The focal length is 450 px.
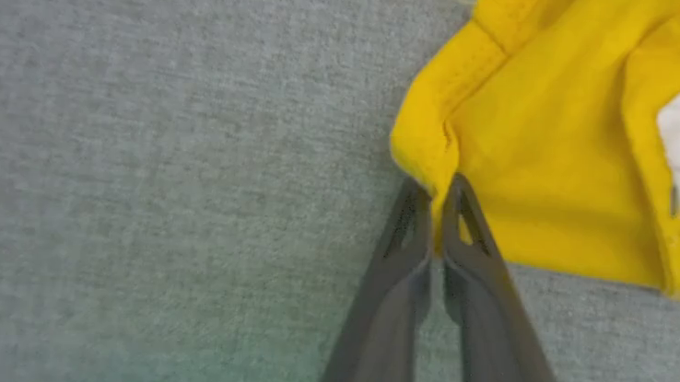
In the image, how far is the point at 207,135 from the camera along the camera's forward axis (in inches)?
4.08

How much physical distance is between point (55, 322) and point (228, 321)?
0.038 m

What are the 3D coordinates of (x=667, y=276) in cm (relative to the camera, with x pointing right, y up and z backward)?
(6.8, -1.8, -8.5)

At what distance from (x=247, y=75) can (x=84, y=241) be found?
51 mm

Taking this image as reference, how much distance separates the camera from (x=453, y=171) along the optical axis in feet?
0.315

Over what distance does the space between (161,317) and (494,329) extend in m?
0.076

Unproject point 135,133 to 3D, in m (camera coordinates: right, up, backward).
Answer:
(-0.044, 0.013, -0.105)

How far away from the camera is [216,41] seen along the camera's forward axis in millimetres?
102

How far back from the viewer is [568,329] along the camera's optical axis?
9.9cm

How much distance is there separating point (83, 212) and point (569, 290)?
0.110m

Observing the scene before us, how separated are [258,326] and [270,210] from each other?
0.086ft

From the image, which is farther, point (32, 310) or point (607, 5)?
point (32, 310)

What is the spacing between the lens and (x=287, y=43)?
3.95 inches

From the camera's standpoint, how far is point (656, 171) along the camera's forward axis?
82 mm

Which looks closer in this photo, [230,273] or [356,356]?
[356,356]

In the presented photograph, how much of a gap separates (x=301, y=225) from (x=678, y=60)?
0.088 meters

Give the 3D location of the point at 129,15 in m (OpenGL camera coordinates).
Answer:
(-0.045, 0.038, -0.103)

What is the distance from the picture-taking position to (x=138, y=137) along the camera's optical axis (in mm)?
105

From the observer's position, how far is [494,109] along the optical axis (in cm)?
9.3

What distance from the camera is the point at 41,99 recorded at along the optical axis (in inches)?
4.15
